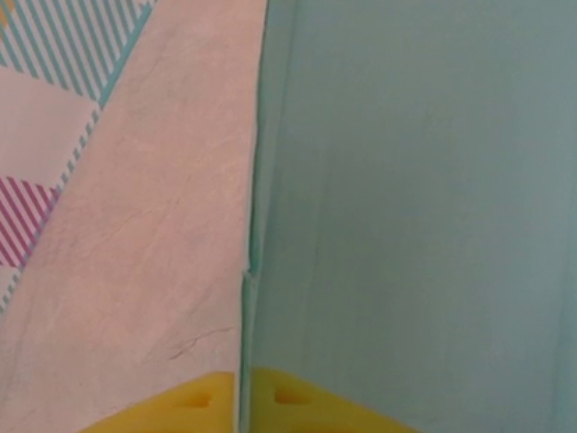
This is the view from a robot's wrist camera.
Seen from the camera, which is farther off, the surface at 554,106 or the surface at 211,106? The surface at 211,106
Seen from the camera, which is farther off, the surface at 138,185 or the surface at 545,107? The surface at 138,185
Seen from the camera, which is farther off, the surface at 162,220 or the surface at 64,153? The surface at 64,153
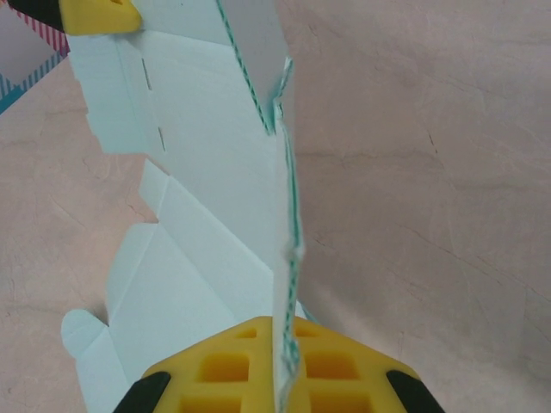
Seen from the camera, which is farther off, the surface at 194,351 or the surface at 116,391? The surface at 116,391
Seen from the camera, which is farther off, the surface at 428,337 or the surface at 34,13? The surface at 428,337
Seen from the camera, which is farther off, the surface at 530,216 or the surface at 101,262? The surface at 101,262
